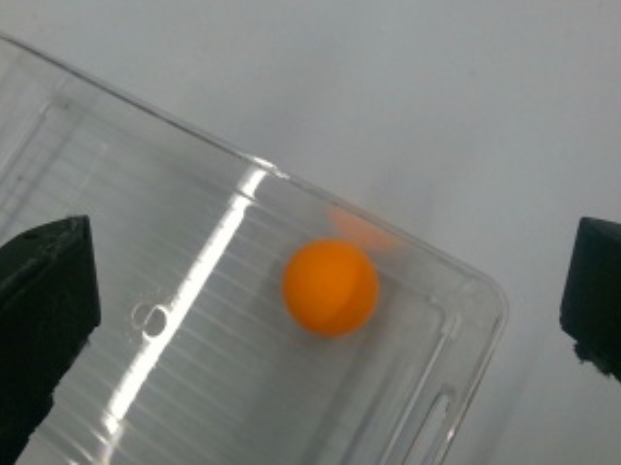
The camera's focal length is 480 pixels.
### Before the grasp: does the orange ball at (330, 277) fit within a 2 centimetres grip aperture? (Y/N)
N

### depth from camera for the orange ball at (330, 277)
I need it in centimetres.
The orange ball at (330, 277) appears at a camera distance of 18.7 centimetres.

